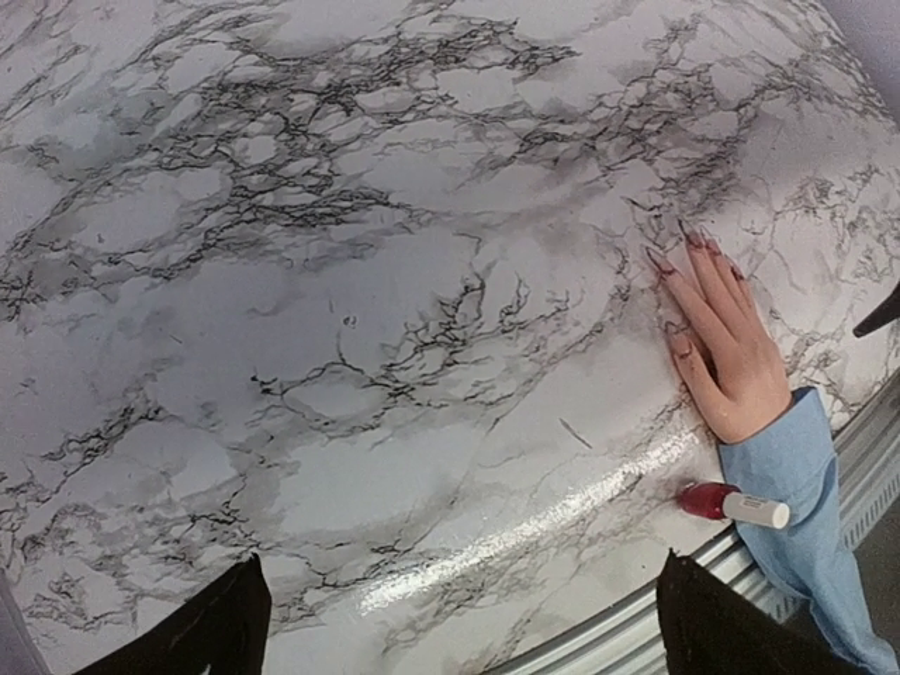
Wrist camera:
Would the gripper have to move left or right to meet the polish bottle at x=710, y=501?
Right!
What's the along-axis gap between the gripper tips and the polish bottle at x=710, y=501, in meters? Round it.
I'd say 0.13 m.
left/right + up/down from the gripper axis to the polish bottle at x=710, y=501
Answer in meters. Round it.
You'd move 0.16 m to the right and 0.11 m down.
